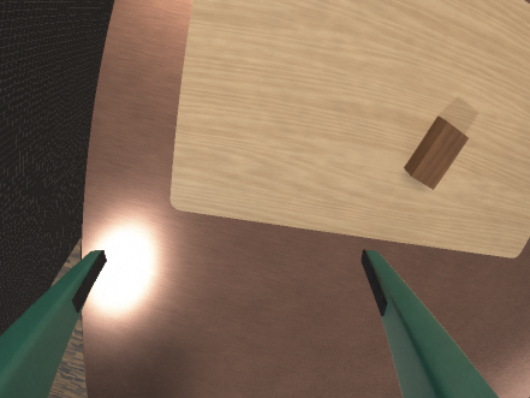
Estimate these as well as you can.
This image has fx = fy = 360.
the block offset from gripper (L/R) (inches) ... right by 6.6
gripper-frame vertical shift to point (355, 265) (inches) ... down by 6.5
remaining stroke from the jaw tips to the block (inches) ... 7.6
